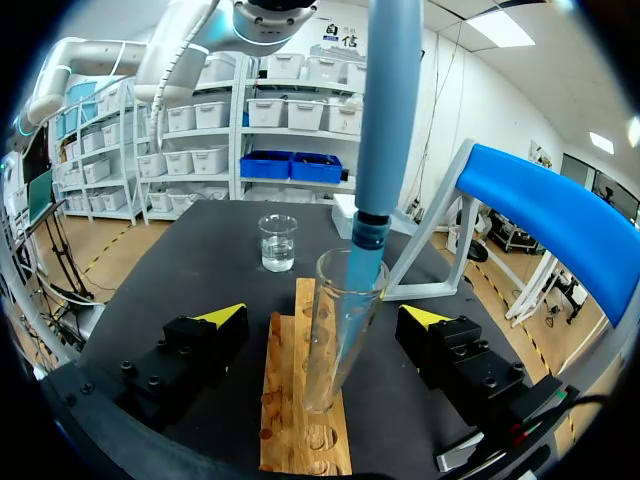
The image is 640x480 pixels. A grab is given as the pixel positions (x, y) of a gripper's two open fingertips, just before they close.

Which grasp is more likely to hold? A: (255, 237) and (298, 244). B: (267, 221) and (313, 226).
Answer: A

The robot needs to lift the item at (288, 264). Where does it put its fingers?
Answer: [[253, 238], [302, 238]]

